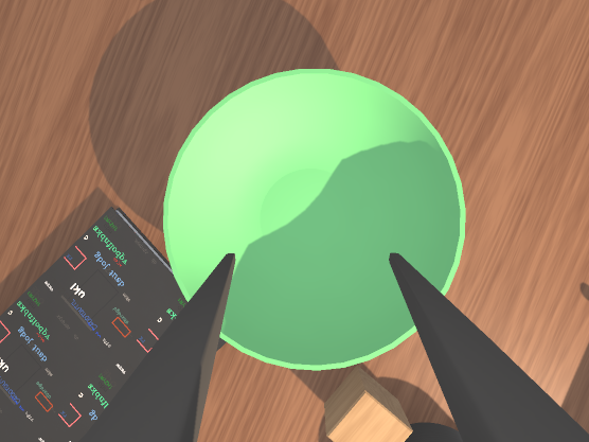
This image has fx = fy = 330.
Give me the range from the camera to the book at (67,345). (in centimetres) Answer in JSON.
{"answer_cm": 24.3}

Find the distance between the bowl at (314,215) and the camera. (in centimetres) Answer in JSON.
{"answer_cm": 24.0}

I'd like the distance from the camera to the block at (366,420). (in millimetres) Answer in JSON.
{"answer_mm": 205}

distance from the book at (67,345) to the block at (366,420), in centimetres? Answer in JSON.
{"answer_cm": 21.8}

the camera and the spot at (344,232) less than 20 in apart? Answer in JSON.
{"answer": true}

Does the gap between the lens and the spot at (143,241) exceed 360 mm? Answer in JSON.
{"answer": false}

